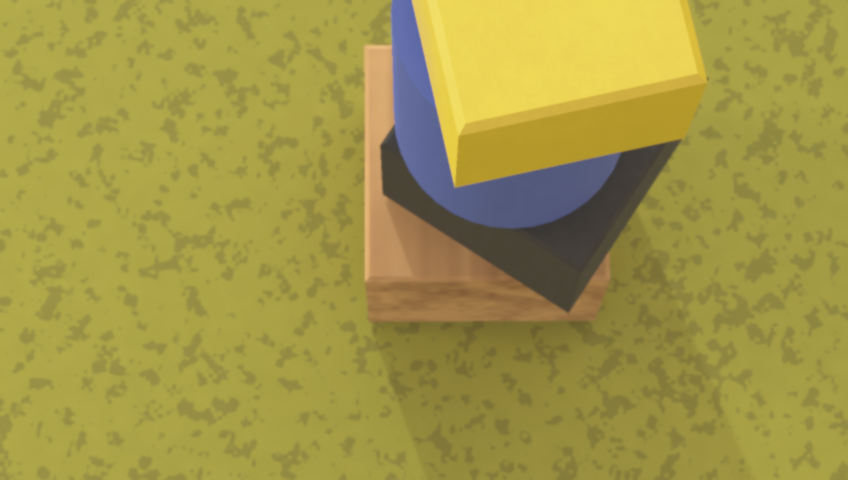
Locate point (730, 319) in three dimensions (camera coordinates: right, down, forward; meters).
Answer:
(0.064, 0.017, 0.576)

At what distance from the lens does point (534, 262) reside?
0.503 meters

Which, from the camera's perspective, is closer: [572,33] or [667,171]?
[572,33]

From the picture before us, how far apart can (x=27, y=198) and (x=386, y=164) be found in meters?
0.109

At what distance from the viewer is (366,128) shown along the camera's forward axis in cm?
53.6

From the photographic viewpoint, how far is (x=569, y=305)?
52.0cm

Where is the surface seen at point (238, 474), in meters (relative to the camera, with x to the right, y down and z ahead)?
(-0.038, 0.049, 0.569)

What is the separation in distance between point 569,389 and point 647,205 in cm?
4.3

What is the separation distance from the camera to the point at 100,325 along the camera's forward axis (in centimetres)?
57.5

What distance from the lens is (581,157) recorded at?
42.0 cm

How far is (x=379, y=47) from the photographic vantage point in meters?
0.539

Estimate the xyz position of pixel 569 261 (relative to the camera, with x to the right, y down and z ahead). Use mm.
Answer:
(26, 4, 487)

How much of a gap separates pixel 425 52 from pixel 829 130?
18.5 centimetres

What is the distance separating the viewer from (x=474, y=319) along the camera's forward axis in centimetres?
57.3

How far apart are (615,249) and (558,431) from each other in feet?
0.133

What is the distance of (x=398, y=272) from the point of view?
530 millimetres

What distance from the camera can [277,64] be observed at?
587mm

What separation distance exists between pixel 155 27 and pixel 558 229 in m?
0.136

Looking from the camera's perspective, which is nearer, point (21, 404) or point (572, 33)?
point (572, 33)

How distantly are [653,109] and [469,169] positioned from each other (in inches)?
1.19
